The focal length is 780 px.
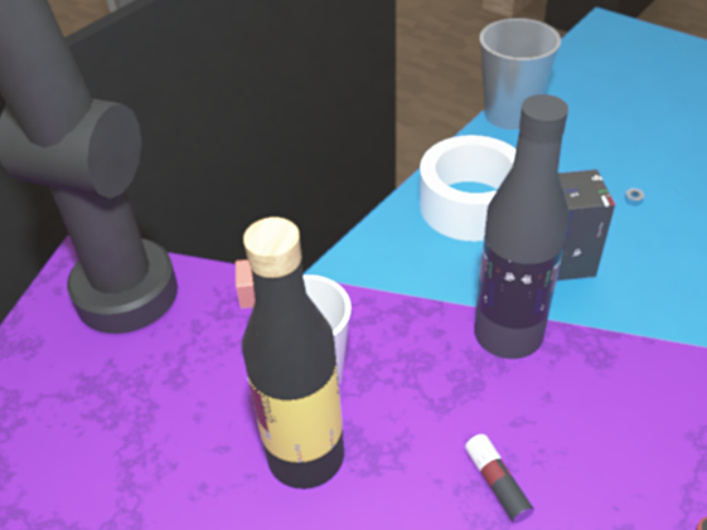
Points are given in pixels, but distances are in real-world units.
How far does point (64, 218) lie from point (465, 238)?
0.36 m

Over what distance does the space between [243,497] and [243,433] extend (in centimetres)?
5.5

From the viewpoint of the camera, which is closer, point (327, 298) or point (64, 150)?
point (64, 150)

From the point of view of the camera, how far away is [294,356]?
475mm

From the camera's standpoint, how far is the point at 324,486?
0.58m

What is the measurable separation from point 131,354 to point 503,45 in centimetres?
51.9

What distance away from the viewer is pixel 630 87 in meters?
0.92

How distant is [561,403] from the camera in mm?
624

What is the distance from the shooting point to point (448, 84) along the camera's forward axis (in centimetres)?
219.4

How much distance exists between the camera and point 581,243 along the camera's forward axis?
2.238ft

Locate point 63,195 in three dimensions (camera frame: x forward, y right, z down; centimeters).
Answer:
(59.8, -22.1, -5.3)

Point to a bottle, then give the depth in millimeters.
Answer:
(291, 363), 476 millimeters

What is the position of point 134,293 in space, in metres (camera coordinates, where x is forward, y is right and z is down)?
(0.676, -0.189, 0.025)

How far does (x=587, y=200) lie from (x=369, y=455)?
0.28 meters

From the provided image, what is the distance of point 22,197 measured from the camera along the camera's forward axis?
858 millimetres

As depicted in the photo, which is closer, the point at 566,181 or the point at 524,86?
the point at 566,181

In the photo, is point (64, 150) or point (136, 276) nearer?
point (64, 150)

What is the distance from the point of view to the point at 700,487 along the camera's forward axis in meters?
0.57

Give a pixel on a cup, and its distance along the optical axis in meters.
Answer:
[514,73], 0.813 meters
